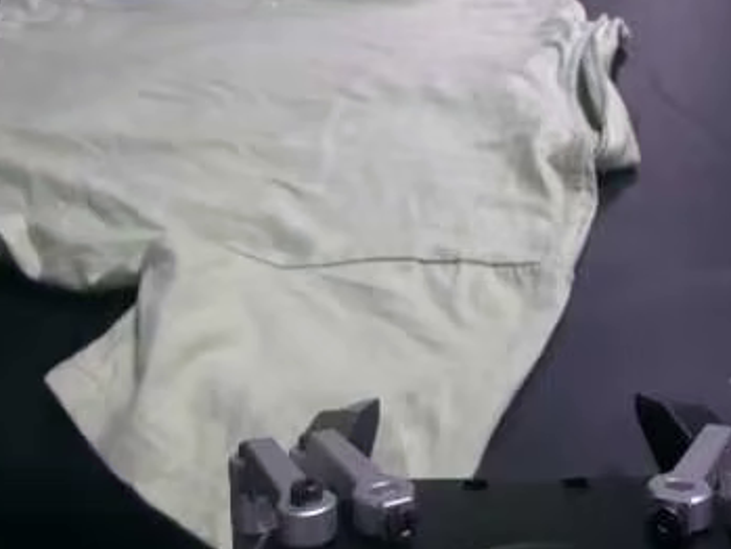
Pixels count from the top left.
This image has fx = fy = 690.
What's the camera's distance to the spot at (633,112) (inches)? No need to be exact. Leave out the unit. 16
Could you estimate how far the spot at (128,482) is from the camera (inches)? No need to be exact. Leave out the unit. 10
Who is nearer to the camera, the spot at (537,239) or the spot at (363,156)? spot at (537,239)
What's the camera depth reading for the spot at (520,164) (inches)? No need to be exact. Leave out the unit. 15
How far from the camera would you say the spot at (344,390) is (inches)? No need to be exact. Leave out the unit. 11
is the camera less than 10 inches away from the spot at (26,1) No
